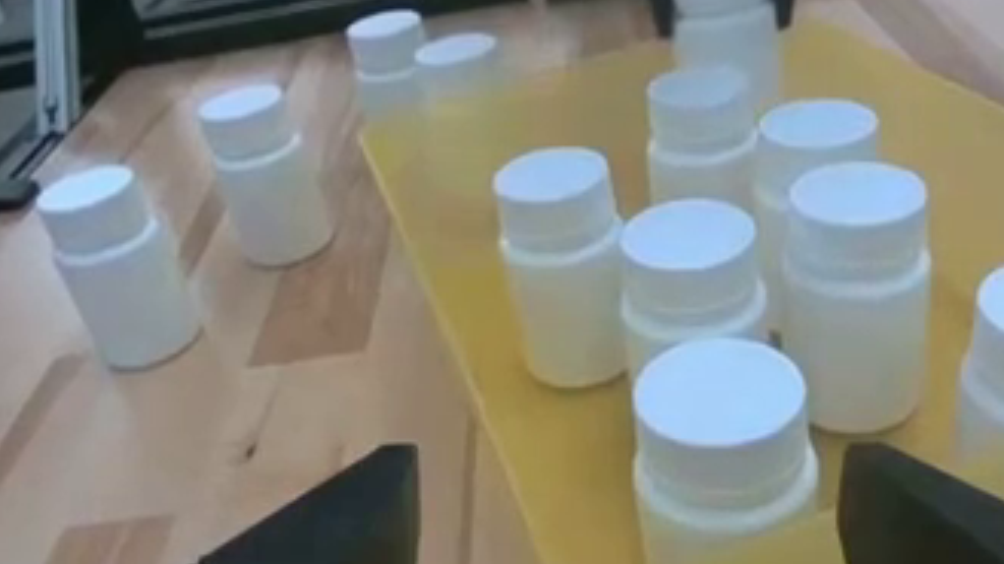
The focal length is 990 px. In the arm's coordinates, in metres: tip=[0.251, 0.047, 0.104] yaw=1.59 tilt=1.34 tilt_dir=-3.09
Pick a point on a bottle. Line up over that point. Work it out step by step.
Bottle: pixel (718, 16)
Where the gripper would land: below the image
Error right in the image ≈ 0.048 m
Error up in the image ≈ 0.273 m
Image right, in the arm's axes = (cos(yaw), sin(yaw)) = (cos(1.59), sin(1.59)) = (-0.019, 1.000)
Image up, in the arm's axes = (-sin(yaw), cos(yaw)) = (-1.000, -0.019)
Move = error right · image right + error up · image up = 0.048 · (-0.019, 1.000) + 0.273 · (-1.000, -0.019) = (-0.274, 0.043) m
Target = tip + move = (0.251, 0.047) + (-0.274, 0.043) = (-0.023, 0.090) m
Length of the move = √((-0.274)² + 0.043²) = 0.277 m
Lined up already (within 0.02 m)? 0.277 ≥ 0.02, so no
